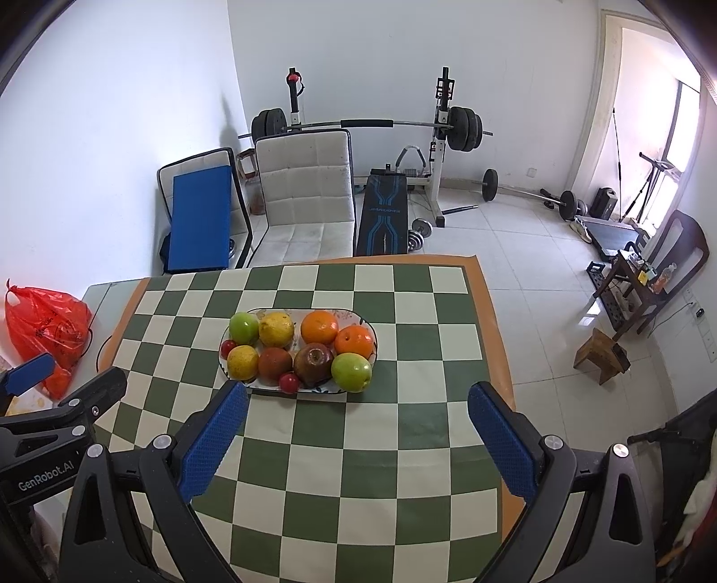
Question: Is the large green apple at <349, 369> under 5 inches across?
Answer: yes

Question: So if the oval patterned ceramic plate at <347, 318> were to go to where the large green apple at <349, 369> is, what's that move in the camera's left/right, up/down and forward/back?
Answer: right 0.3 inches, down 2.5 inches and back 4.6 inches

